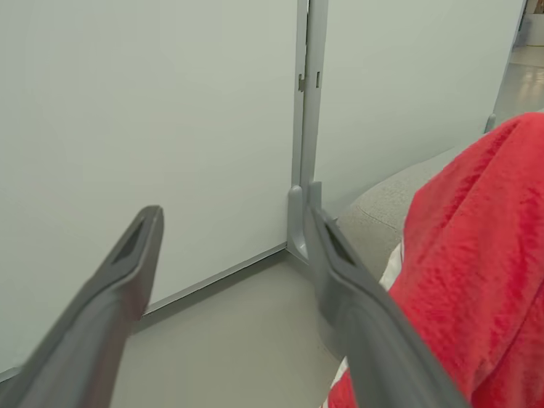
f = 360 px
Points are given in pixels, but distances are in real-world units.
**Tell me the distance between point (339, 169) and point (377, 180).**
Around 188mm

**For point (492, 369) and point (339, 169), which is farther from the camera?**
Point (339, 169)

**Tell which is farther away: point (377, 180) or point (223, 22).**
Point (377, 180)

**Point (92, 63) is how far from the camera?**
Around 537mm

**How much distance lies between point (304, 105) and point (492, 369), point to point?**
Around 752mm

